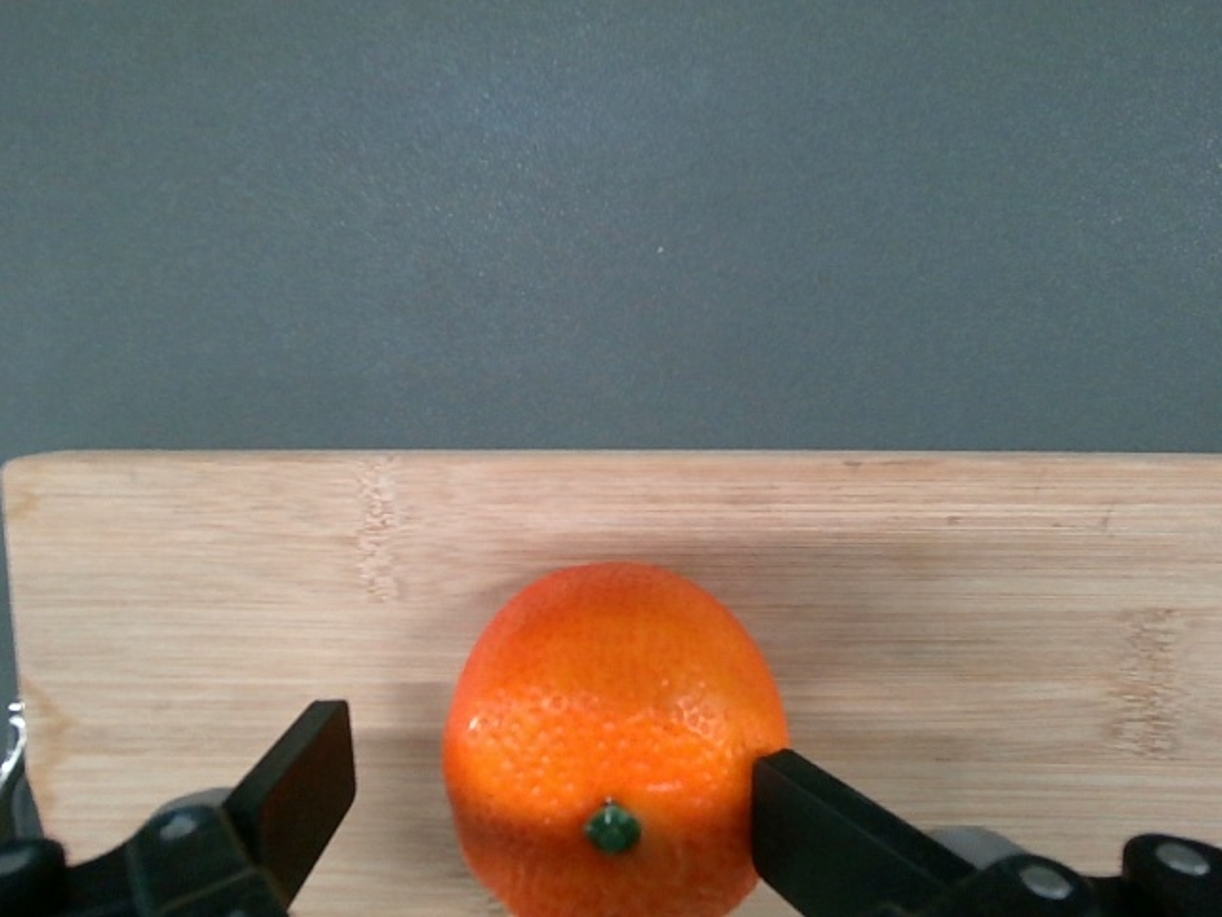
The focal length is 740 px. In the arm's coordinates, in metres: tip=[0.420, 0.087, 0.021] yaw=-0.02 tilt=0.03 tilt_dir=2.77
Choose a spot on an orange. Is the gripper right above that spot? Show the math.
Orange: at (613, 736)
Going straight down, the gripper lands at: (570, 746)
Error right in the image ≈ 0.011 m
Error up in the image ≈ 0.018 m
Image right, in the arm's axes = (cos(yaw), sin(yaw)) = (cos(-0.02), sin(-0.02)) = (1.000, -0.020)
Image up, in the arm's axes = (-sin(yaw), cos(yaw)) = (0.020, 1.000)
Move = error right * image right + error up * image up = 0.011 * (1.000, -0.020) + 0.018 * (0.020, 1.000) = (0.011, 0.018) m
Goal = tip + move = (0.420, 0.087) + (0.011, 0.018) = (0.431, 0.105) m
Length of the move = sqrt(0.011^2 + 0.018^2) = 0.021 m
Lined up (within 0.02 m)? 0.021 >= 0.02, so no
